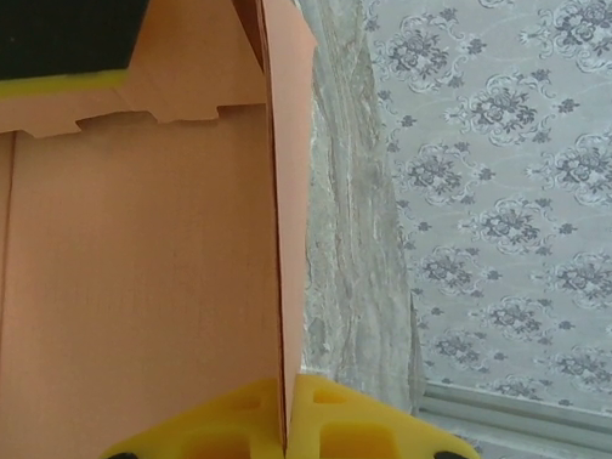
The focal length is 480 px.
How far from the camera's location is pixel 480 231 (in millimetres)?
482

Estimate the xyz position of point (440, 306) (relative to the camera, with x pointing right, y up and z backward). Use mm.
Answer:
(153, -88, -553)

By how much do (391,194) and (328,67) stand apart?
0.160m

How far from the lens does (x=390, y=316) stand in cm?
46.2

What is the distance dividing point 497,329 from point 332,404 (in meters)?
0.511

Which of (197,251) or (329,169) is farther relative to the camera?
(329,169)

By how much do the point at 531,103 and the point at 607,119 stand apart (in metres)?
0.057

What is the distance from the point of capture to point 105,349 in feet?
0.469

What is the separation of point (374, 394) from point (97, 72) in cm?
41.0

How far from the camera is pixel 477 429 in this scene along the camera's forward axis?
1.926ft

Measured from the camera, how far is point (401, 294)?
0.491 m

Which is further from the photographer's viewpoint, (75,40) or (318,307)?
(318,307)

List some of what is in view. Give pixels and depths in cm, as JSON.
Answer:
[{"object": "box", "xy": [131, 281], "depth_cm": 14.2}]

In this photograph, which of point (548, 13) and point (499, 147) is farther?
point (499, 147)

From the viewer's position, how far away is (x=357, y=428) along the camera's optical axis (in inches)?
2.86

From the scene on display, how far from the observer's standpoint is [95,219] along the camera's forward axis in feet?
0.472

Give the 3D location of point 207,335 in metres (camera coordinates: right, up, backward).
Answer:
(-0.029, -0.031, -0.139)

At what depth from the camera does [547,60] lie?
0.378 meters
